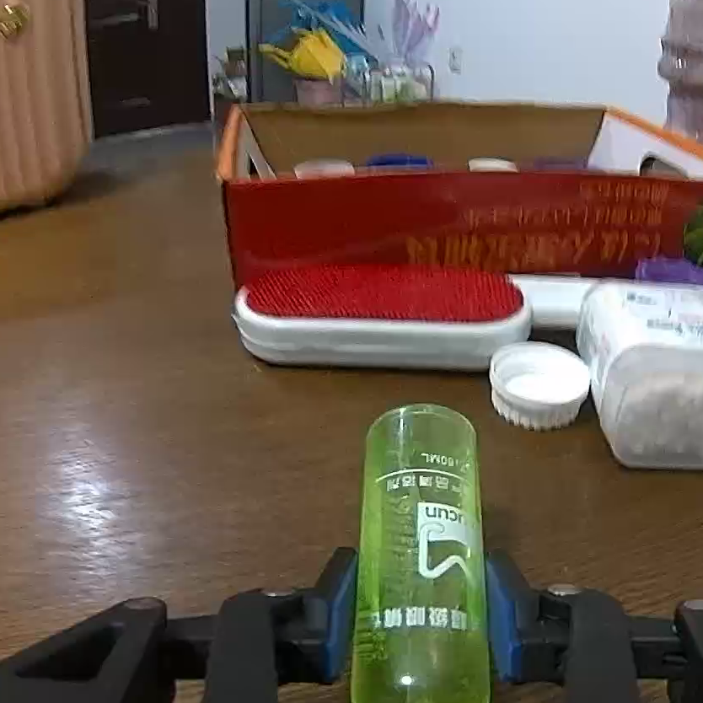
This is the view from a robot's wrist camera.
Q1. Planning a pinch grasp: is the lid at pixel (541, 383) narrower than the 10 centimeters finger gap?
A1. yes

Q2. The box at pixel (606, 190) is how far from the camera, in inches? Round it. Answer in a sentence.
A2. Seen from the camera, the box at pixel (606, 190) lies at a depth of 13 inches.

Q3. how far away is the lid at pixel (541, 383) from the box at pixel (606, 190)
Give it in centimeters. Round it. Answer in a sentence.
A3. The straight-line distance between the box at pixel (606, 190) and the lid at pixel (541, 383) is 14 centimeters.

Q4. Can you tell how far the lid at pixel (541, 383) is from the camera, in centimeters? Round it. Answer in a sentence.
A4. Along the camera's viewing axis, the lid at pixel (541, 383) is 24 centimeters out.

